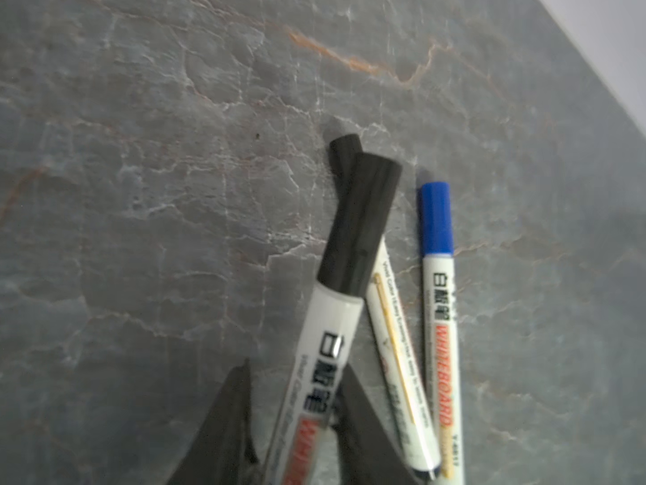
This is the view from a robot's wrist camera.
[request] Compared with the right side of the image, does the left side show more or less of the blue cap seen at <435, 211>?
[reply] less
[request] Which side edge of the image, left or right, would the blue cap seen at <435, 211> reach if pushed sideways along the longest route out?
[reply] left
